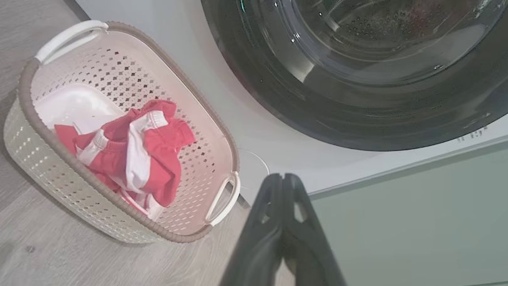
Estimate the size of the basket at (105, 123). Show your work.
Actual span ≈ 29.7 cm
Opposite edges: (36, 54), (210, 228)
Span in pixels = √((210 - 36)² + (228 - 54)²) = 246 px
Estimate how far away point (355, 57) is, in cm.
49.0
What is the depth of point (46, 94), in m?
0.421
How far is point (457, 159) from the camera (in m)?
0.556
